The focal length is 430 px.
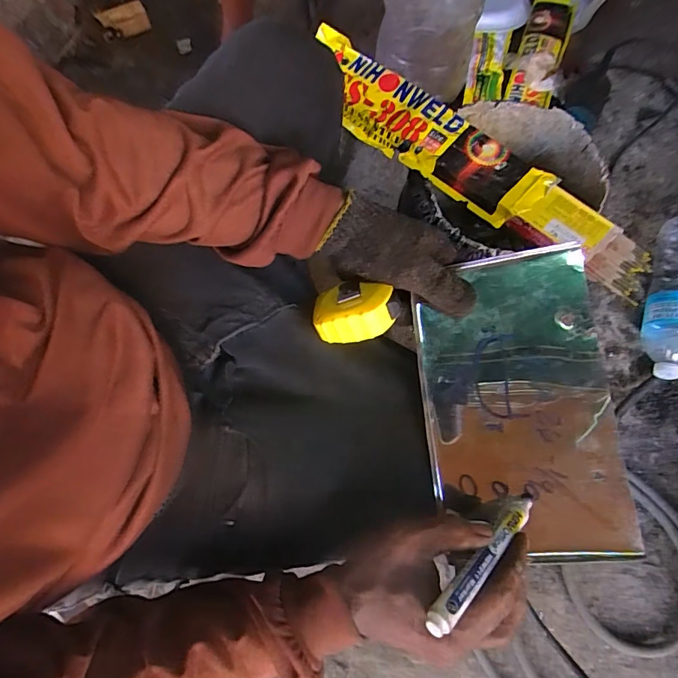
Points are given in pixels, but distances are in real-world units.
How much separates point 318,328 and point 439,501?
164 mm

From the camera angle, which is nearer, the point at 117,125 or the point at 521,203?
the point at 117,125

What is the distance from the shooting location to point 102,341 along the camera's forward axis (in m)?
0.273

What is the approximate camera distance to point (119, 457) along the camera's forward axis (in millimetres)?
273

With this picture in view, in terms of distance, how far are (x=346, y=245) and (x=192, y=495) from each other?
0.235m

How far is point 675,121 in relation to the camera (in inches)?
30.88

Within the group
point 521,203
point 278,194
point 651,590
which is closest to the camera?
point 278,194

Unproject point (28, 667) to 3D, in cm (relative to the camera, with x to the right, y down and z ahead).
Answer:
(-18.5, 19.5, 25.8)

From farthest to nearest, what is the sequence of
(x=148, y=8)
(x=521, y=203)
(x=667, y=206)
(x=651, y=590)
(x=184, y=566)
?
(x=148, y=8) > (x=667, y=206) > (x=651, y=590) > (x=521, y=203) > (x=184, y=566)

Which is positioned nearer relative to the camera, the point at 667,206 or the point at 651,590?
the point at 651,590

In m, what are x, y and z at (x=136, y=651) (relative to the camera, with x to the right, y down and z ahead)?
(-0.128, 0.198, 0.275)

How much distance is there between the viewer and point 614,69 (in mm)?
823

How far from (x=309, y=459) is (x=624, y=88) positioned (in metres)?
0.890

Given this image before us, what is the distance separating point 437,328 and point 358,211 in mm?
117

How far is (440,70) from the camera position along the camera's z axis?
0.699 meters

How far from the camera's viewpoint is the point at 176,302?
39.1cm

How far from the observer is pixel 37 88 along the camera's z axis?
25.3cm

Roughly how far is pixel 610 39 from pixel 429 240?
867 mm

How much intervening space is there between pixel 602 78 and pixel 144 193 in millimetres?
853

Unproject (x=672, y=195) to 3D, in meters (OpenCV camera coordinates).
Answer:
(0.574, -0.247, 0.749)

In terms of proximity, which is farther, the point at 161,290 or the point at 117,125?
the point at 161,290

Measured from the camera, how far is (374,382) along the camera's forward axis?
0.373 meters

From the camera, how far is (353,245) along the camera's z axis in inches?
13.71
